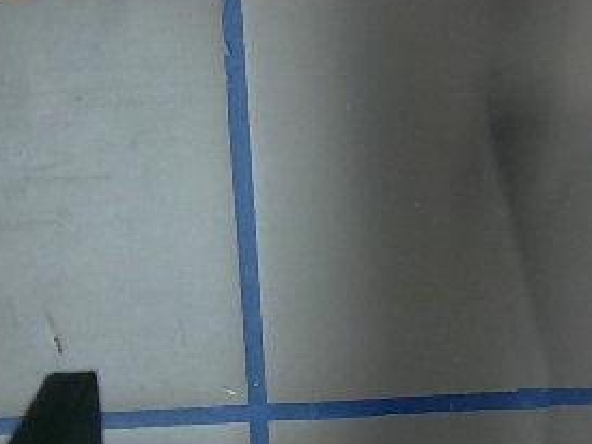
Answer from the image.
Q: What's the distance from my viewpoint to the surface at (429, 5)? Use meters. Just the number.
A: 0.478
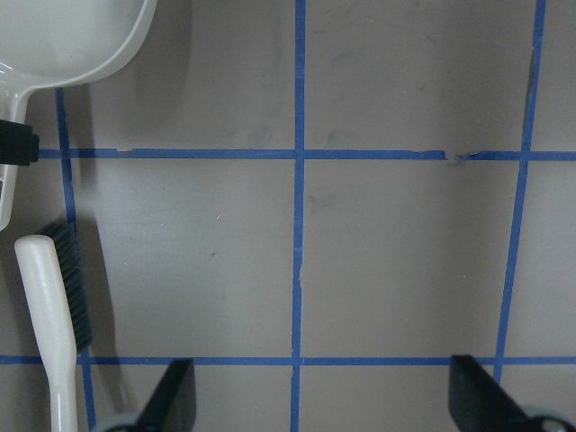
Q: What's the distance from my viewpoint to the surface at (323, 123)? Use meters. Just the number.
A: 0.434
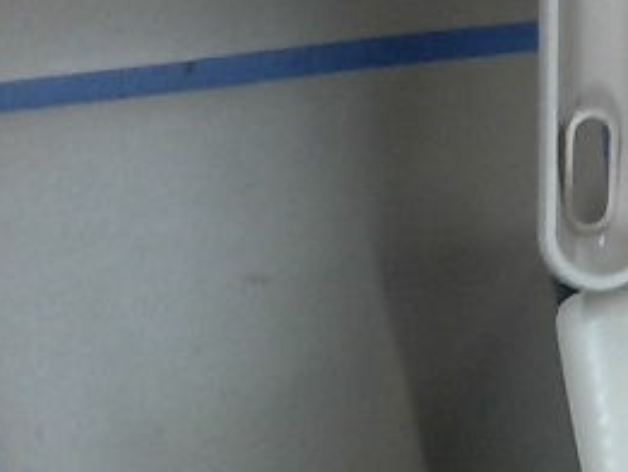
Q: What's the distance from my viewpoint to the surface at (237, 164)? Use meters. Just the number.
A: 0.398
